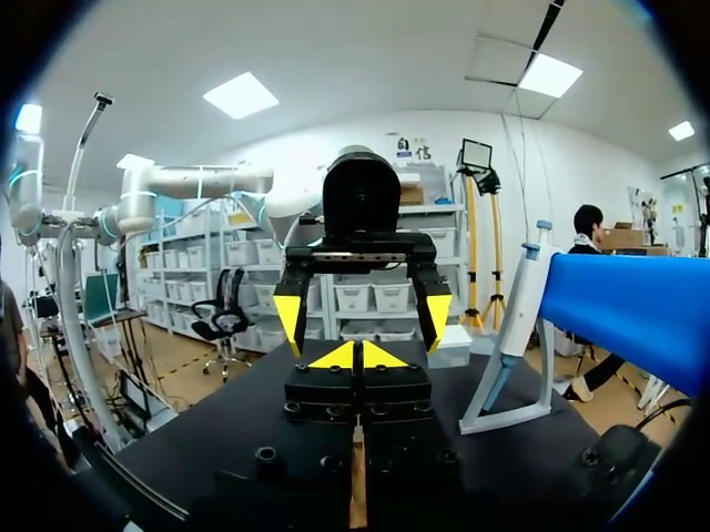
Q: Which is the more faraway one, the point at (364, 290) or the point at (253, 430)?
A: The point at (364, 290) is the more distant one.
Q: i need the depth for the point at (273, 121)
A: That's 7.6 feet.
Q: Please tell me the depth of the point at (273, 82) as seen from the camera.
A: It's 5.3 feet away.
Q: What's the camera depth reading for the point at (412, 135)?
A: Depth: 7.4 feet.
Q: Distance of the point at (479, 288) relative to the point at (412, 135)?
A: About 5.8 feet, straight-line.
Q: From where this photo was taken, how far away is the point at (479, 288)?
A: 6.9 feet from the camera.
Q: How far away does the point at (392, 145) sit from the point where this was shot?
A: It's about 7.6 feet away.
